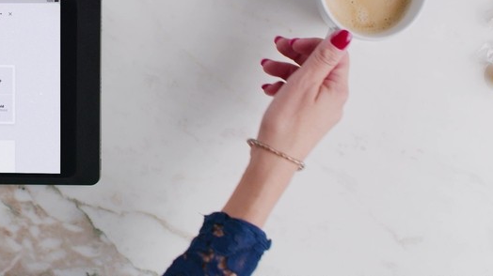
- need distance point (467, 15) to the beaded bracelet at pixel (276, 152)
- 251 millimetres.
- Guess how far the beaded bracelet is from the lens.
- 465 millimetres.
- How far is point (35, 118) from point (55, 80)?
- 40 millimetres.
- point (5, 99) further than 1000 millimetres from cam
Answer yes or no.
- No.
